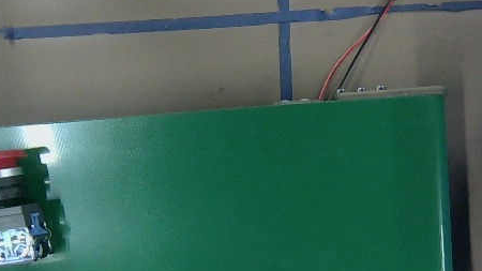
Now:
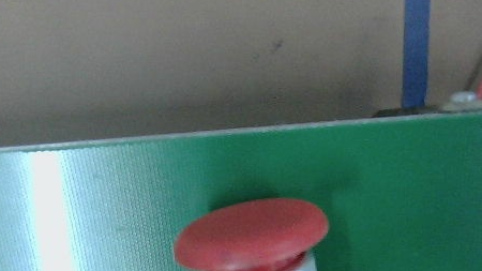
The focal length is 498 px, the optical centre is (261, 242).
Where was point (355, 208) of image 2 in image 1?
[239, 144]
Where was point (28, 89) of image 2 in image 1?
[101, 109]
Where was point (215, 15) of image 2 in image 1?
[192, 76]
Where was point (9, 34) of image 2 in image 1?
[95, 83]
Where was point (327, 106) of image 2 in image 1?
hidden
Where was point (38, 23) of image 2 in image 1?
[109, 78]
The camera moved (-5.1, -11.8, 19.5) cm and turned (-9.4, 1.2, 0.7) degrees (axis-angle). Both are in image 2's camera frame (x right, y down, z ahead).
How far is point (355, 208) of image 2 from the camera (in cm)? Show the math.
Match in image 1: (239, 144)
Lens distortion: small
Without the rotation = (239, 144) rotated by (9.4, -1.2, -0.7) degrees = (225, 56)
Parallax in y = 56 - 208 = -152 px
Pixels from centre = 56 - 242 = -186 px
Depth = (focal length · move down - pixels from centre · move ahead) / parallax = (498 · (-11.8) - (-186) · 19.5) / (-152) = (-5876.4 - (-3627)) / (-152) = -2249.4 / (-152) = 14.8 cm
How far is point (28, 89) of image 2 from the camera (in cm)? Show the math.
Match in image 1: (101, 109)
Lens distortion: small
Without the rotation = (101, 109) rotated by (9.4, -1.2, -0.7) degrees = (77, 17)
Parallax in y = 17 - 89 = -72 px
Pixels from centre = 17 - 242 = -225 px
Depth = (focal length · move down - pixels from centre · move ahead) / parallax = (498 · (-11.8) - (-225) · 19.5) / (-72) = (-5876.4 - (-4387.5)) / (-72) = -1488.9 / (-72) = 20.7 cm
